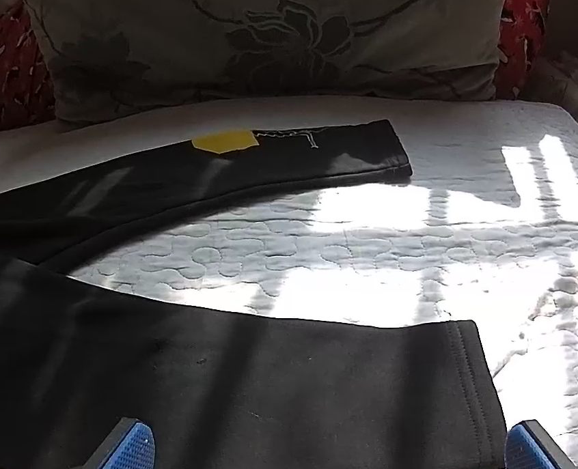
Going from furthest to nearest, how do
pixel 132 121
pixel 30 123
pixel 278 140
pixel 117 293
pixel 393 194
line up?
pixel 30 123 > pixel 132 121 > pixel 278 140 > pixel 393 194 > pixel 117 293

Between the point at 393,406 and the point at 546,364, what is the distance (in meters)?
0.112

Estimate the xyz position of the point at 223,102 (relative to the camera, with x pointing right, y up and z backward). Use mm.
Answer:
(-87, 174, -527)

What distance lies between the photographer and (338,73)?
507mm

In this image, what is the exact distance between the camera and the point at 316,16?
1.485ft

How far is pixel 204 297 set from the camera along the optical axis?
27.9cm

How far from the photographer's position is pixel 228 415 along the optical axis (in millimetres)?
208

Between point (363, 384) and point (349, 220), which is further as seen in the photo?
point (349, 220)

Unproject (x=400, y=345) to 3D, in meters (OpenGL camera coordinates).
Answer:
(0.065, -0.064, -0.232)

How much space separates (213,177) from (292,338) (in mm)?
175

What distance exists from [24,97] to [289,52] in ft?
1.524

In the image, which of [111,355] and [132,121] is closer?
[111,355]

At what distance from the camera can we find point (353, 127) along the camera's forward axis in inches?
16.65

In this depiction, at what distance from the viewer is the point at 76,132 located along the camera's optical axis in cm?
51.8

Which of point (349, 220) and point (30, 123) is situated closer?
point (349, 220)

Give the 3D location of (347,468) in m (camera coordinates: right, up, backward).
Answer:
(0.028, -0.115, -0.183)

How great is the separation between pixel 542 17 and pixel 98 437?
0.751 m

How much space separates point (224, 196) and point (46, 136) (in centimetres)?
37.0

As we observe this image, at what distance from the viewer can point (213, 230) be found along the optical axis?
1.065 ft

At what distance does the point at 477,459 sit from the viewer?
6.92 inches

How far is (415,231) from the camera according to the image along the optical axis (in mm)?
317

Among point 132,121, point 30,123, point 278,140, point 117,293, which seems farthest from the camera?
point 30,123

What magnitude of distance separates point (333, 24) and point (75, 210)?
0.349 metres
